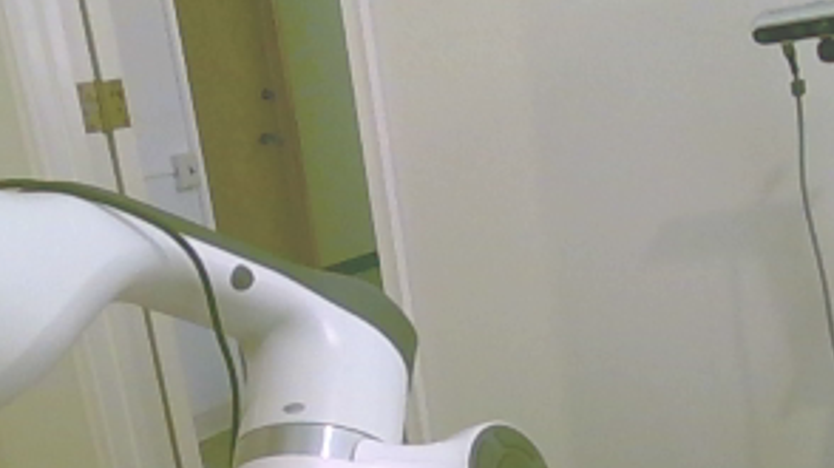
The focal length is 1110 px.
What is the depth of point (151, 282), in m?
0.57
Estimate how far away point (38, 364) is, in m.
0.48
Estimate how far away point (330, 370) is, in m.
0.62
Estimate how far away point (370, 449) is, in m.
0.60
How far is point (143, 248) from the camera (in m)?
0.55
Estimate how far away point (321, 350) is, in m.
0.62
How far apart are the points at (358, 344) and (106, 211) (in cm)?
16.1
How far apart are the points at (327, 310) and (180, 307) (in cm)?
8.2
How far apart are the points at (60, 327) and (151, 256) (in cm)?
7.8
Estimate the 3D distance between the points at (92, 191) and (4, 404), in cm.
11.7
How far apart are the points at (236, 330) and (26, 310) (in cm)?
17.8
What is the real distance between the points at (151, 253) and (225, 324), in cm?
8.8
